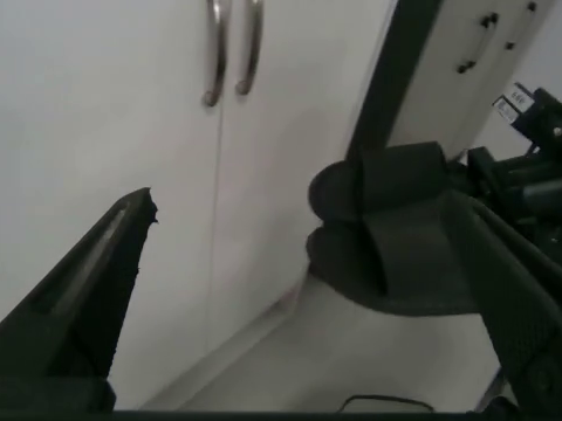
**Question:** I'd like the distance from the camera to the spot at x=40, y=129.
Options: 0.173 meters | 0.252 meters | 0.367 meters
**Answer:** 0.173 meters

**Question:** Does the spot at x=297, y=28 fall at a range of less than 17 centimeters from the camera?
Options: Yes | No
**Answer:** No

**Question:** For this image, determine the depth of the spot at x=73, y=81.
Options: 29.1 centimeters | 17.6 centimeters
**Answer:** 17.6 centimeters

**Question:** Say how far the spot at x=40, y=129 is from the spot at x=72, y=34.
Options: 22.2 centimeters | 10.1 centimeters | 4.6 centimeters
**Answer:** 4.6 centimeters

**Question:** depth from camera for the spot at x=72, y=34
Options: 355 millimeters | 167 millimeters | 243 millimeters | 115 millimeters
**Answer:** 167 millimeters

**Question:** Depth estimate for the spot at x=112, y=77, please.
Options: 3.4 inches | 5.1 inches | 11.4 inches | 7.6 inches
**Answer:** 7.6 inches

